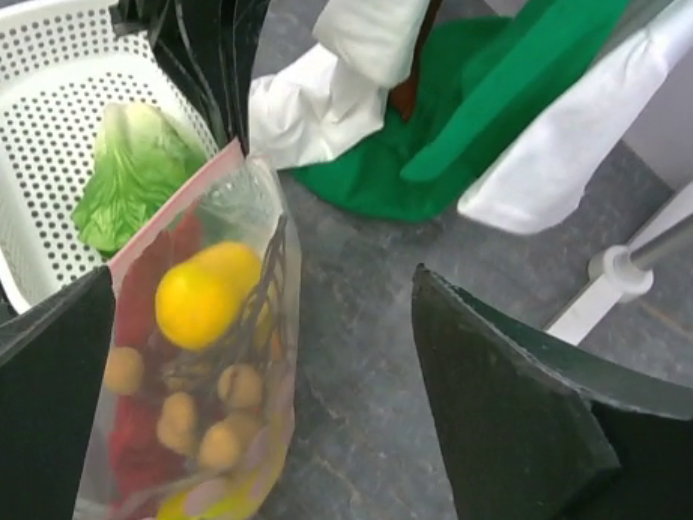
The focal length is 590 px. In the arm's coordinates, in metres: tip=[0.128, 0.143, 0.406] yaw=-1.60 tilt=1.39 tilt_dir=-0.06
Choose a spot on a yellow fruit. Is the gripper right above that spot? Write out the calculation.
Yellow fruit: pixel (197, 301)
Spot straight below the gripper: (209, 430)
Gap right in the picture ≈ -0.012 m
Gap up in the picture ≈ 0.061 m
Picture right, in the arm's axes = (cos(yaw), sin(yaw)) = (cos(-1.60), sin(-1.60)) = (-0.029, -1.000)
Picture up, in the arm's axes = (-sin(yaw), cos(yaw)) = (1.000, -0.029)
Move = gap right × picture right + gap up × picture up = -0.012 × (-0.029, -1.000) + 0.061 × (1.000, -0.029) = (0.061, 0.010) m
Goal = tip + move = (0.128, 0.143) + (0.061, 0.010) = (0.189, 0.153) m
Length of the move = √(0.061² + 0.010²) = 0.062 m
Lined up (within 0.02 m)? 0.062 ≥ 0.02, so no
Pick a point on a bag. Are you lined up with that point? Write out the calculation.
Bag: pixel (193, 417)
Spot straight below the gripper: (209, 430)
Gap right in the picture ≈ -0.009 m
Gap up in the picture ≈ 0.007 m
Picture right, in the arm's axes = (cos(yaw), sin(yaw)) = (cos(-1.60), sin(-1.60)) = (-0.029, -1.000)
Picture up, in the arm's axes = (-sin(yaw), cos(yaw)) = (1.000, -0.029)
Move = gap right × picture right + gap up × picture up = -0.009 × (-0.029, -1.000) + 0.007 × (1.000, -0.029) = (0.007, 0.009) m
Goal = tip + move = (0.128, 0.143) + (0.007, 0.009) = (0.135, 0.152) m
Length of the move = √(0.007² + 0.009²) = 0.011 m
Lined up (within 0.02 m)? 0.011 < 0.02, so yes
